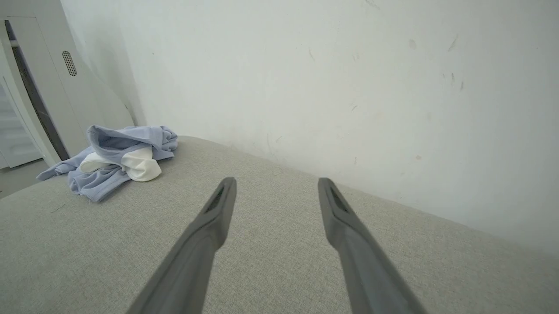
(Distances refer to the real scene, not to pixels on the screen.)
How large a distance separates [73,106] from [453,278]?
3.777ft

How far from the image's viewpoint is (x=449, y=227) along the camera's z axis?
1.087ft

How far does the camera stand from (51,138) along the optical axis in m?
0.772

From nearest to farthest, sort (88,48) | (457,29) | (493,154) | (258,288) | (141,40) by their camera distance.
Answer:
(258,288), (457,29), (493,154), (141,40), (88,48)

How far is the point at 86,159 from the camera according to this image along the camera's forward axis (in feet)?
1.212

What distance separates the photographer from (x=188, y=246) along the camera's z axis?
0.070m

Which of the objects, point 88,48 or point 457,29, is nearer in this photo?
point 457,29

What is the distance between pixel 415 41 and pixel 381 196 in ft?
1.107

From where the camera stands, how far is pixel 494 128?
0.358m

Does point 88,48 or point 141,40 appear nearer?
point 141,40

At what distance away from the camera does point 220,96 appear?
27.31 inches

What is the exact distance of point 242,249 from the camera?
25.7cm

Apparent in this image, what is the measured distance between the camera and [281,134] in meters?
0.621

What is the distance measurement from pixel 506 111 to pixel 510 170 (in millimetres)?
109

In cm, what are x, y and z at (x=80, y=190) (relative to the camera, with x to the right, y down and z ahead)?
(-31.9, 5.5, 33.9)

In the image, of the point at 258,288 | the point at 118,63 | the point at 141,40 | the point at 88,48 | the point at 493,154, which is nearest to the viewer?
the point at 258,288

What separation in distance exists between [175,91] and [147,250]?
27.78 inches

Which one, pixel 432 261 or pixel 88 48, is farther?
pixel 88 48

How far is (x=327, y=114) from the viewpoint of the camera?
1.705 ft

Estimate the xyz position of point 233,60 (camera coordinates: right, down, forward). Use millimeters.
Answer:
(-124, -272, 608)

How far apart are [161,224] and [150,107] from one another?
0.849m

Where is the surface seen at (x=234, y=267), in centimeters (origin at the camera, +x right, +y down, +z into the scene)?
(-4.8, 12.3, 23.7)

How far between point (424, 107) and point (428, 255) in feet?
0.895
